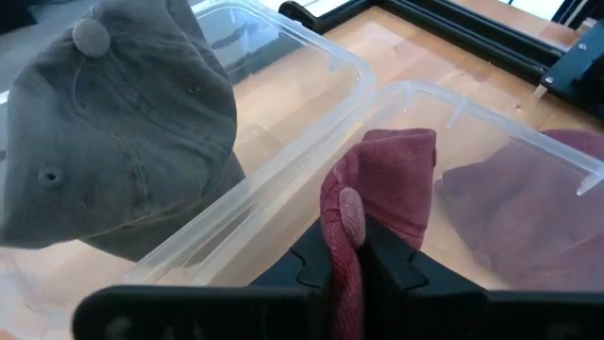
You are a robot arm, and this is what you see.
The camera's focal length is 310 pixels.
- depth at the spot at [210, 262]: 14.9 cm
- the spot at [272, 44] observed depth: 29.0 cm
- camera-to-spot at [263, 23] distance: 28.5 cm
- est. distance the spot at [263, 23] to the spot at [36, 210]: 23.7 cm
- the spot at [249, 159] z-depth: 37.5 cm
